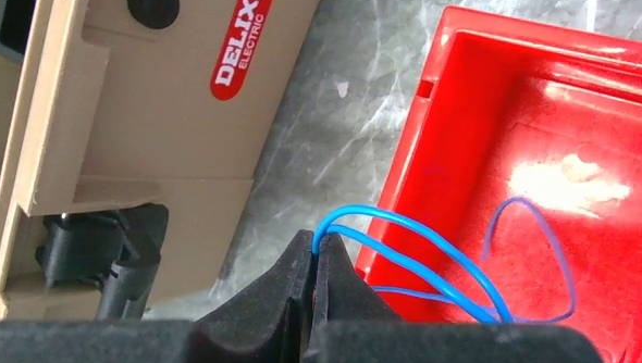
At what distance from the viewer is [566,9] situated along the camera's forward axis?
23.3 cm

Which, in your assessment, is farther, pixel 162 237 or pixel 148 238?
pixel 162 237

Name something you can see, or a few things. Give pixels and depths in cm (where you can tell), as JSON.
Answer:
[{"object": "red bin", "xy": [477, 167], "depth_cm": 25.1}, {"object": "blue cable", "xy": [420, 270]}, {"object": "purple cable", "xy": [559, 252]}]

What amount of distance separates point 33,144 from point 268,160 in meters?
0.175

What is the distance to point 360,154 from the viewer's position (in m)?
0.310

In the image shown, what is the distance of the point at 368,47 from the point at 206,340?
28.8cm

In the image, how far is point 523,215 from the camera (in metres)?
0.244

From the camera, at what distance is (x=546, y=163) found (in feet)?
0.775

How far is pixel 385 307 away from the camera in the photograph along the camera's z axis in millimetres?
84

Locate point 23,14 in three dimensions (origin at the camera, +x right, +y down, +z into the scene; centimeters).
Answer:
(-21.8, -12.3, 35.1)

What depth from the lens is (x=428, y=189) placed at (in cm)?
21.8

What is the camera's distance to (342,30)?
0.318 m

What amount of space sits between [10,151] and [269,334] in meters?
0.199

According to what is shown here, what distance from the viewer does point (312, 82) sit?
33.5 cm

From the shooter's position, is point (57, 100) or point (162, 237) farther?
point (162, 237)

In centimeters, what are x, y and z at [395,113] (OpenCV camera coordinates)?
(4.7, -4.2, 29.4)

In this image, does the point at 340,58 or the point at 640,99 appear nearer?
the point at 640,99

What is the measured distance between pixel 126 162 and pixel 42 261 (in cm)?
6.4
